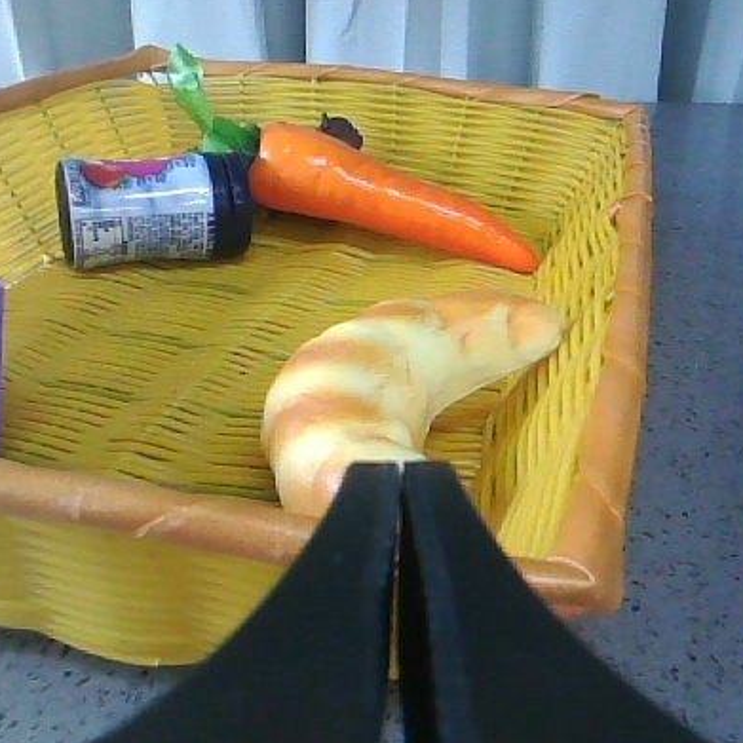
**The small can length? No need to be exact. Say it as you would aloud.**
Eight centimetres

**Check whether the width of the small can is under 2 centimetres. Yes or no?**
No

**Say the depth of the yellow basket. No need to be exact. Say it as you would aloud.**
Eighteen centimetres

